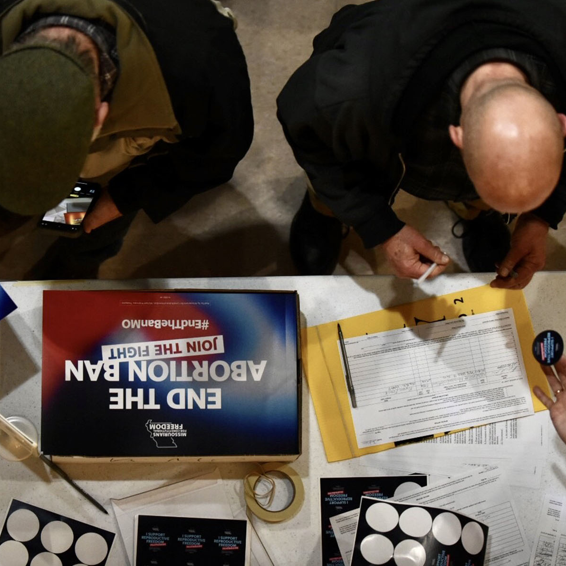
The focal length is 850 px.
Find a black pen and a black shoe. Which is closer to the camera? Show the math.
Black pen: pixel (347, 368), depth: about 141.7 cm
Black shoe: pixel (315, 240), depth: about 186.9 cm
Comparison: 141.7 < 186.9
Answer: black pen
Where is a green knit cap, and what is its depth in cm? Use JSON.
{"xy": [32, 127], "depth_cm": 110.5}
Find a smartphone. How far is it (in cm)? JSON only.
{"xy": [71, 209], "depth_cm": 151.1}
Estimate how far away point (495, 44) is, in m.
1.15
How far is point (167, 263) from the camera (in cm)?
200.1
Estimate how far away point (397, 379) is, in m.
1.41
